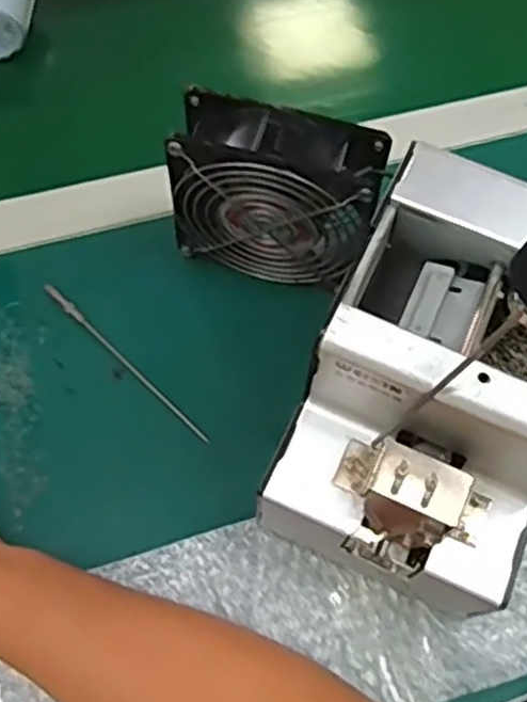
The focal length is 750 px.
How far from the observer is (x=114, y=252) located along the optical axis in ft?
1.664

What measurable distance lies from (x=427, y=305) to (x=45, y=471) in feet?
0.792

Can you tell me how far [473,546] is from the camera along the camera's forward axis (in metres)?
0.351

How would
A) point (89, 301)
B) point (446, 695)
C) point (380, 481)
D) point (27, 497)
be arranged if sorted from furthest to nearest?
1. point (89, 301)
2. point (27, 497)
3. point (446, 695)
4. point (380, 481)

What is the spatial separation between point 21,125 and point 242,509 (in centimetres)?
41.5

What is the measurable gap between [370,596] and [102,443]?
178 millimetres

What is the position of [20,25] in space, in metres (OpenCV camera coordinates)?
(-0.182, -0.245, 0.567)

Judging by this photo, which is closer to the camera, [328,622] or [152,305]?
[328,622]

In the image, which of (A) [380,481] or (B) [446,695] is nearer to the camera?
(A) [380,481]

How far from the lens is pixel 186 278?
50.1 centimetres

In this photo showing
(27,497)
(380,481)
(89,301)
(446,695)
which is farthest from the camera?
(89,301)

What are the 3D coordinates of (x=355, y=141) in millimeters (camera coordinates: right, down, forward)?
(51, -115, 409)

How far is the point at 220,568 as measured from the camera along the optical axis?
0.417m

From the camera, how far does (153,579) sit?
1.359 feet

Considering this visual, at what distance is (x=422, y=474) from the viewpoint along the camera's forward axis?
340 millimetres

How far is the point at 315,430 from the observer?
0.373 metres

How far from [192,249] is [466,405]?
24.5 centimetres

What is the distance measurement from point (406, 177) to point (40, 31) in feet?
1.267

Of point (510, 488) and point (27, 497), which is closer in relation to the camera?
point (510, 488)

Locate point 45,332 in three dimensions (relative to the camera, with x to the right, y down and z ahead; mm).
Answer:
(-137, -12, 479)

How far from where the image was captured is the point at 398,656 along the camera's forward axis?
40.4cm

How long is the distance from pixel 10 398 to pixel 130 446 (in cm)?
8.0

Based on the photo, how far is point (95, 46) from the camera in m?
0.648
